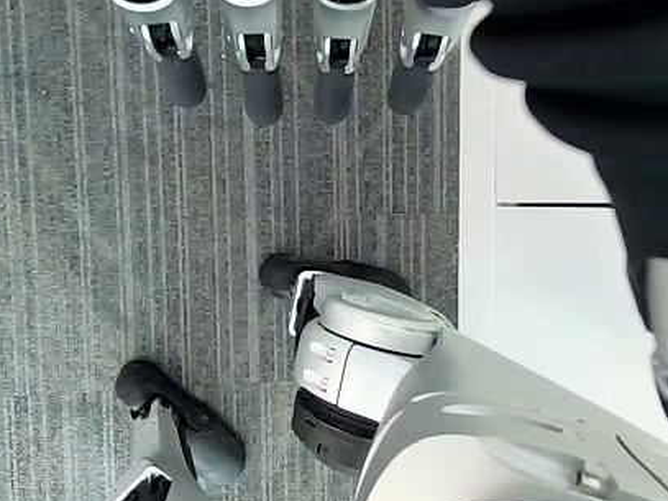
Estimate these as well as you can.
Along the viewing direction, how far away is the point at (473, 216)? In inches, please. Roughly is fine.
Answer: Its depth is about 25in.
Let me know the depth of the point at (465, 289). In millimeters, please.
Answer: I'd estimate 672mm.
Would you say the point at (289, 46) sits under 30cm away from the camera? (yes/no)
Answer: No
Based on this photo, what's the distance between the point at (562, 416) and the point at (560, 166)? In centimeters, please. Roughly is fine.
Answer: 38cm
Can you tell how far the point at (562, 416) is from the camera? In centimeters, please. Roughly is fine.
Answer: 17cm, roughly.
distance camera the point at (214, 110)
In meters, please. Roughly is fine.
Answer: Looks like 0.62m.
